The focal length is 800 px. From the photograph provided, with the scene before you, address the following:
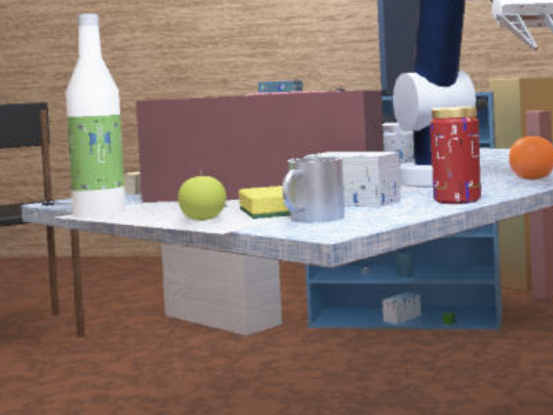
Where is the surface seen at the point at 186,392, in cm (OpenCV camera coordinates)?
(-25.0, 52.0, 238.0)

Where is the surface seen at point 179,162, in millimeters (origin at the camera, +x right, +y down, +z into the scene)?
(-158, -76, 1345)

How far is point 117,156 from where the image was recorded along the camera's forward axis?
123.3 centimetres

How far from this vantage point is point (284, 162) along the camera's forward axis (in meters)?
1.302

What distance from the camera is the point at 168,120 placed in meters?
1.339

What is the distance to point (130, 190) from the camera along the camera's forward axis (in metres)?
1.522

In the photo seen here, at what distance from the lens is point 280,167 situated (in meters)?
1.305

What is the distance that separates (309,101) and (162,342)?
1.777 meters

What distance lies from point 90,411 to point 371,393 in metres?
0.763

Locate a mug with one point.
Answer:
[315,189]

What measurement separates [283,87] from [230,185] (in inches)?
14.97

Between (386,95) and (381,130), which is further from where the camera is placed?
(386,95)

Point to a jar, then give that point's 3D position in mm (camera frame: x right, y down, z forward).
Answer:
(455, 155), at (254, -74, 1118)

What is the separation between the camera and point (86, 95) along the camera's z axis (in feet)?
3.930

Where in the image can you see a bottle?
(94, 130)

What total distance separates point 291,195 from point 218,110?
311mm

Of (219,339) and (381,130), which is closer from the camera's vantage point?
(381,130)

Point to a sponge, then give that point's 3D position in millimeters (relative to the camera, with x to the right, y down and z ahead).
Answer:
(264,203), at (-16, -6, 1108)

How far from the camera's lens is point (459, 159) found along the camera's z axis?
1118 millimetres

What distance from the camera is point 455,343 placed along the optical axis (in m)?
2.609
